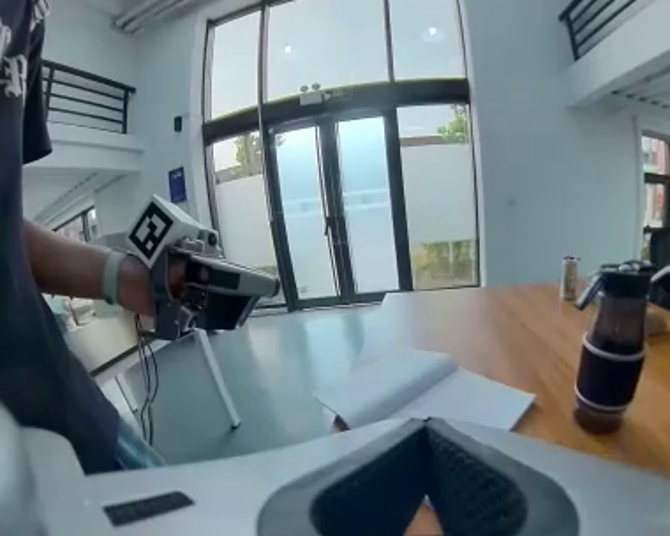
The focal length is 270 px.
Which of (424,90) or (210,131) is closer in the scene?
(424,90)

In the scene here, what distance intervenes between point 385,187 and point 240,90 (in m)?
2.529

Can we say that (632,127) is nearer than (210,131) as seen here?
Yes

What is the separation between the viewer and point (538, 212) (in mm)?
2470

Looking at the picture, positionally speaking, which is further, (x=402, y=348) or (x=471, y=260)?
(x=471, y=260)

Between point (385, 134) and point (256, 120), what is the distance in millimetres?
1746

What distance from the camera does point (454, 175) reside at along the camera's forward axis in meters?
3.000

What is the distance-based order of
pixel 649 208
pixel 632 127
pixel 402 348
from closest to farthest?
1. pixel 402 348
2. pixel 632 127
3. pixel 649 208

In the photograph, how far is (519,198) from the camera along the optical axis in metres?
2.526

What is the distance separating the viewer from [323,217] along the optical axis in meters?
3.519

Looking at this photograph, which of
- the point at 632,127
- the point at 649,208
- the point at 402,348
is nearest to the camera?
the point at 402,348

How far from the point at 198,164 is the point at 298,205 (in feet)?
5.222

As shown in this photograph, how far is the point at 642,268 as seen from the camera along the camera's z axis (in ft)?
0.608

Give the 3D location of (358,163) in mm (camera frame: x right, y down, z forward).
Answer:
(251, -1307, 3286)

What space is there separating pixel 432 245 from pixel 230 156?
307.0 cm

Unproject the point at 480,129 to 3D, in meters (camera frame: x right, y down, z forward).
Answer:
(1.521, -1.621, 2.542)

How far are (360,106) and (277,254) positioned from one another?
2.154 m

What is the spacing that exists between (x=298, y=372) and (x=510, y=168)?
9.966ft

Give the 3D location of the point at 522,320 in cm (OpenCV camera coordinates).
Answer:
(55.3, 15.3, 65.2)

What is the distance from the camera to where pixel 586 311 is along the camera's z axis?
0.591 m

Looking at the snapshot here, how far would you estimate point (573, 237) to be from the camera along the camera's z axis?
2.363 metres

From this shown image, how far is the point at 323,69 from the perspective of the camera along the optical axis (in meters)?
3.194

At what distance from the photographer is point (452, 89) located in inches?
108.56
